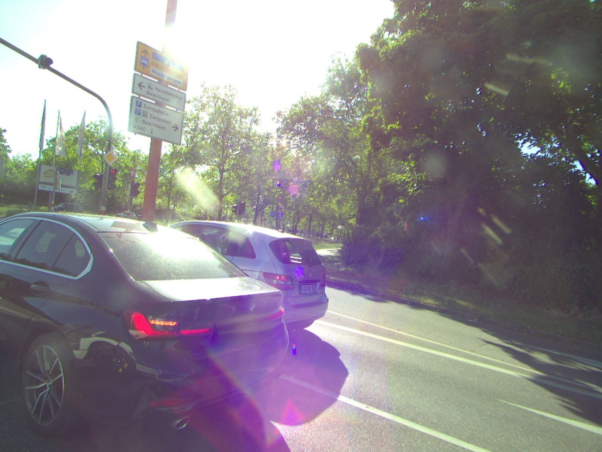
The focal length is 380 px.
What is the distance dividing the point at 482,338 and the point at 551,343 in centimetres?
197

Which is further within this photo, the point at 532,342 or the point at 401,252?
the point at 401,252

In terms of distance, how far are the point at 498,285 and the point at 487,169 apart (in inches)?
142

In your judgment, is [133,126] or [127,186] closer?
[133,126]

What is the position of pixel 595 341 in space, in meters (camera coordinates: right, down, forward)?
(6.53, 2.47, 8.62)

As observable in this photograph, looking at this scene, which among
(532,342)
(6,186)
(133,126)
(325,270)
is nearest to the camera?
(325,270)

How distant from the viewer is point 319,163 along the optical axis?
33.4m

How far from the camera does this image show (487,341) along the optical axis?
776 cm

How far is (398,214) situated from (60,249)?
60.5 feet

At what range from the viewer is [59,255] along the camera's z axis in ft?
9.28

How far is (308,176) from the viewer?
106ft

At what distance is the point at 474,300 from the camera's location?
12.1 m

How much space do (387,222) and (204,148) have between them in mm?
21509

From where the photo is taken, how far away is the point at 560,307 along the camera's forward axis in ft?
36.8

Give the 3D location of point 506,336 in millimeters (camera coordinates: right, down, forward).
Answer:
(4557, 2381, 8555)

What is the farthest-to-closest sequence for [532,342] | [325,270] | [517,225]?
1. [517,225]
2. [532,342]
3. [325,270]

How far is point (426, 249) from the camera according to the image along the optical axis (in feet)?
51.9

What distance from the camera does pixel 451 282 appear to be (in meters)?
13.7

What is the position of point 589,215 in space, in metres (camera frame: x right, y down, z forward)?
(10.37, -0.33, 14.11)

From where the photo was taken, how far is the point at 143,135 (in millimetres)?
12611

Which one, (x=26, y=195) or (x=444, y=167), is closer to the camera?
(x=444, y=167)

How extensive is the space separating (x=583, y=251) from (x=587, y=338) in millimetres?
4806

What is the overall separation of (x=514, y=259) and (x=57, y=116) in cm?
3947
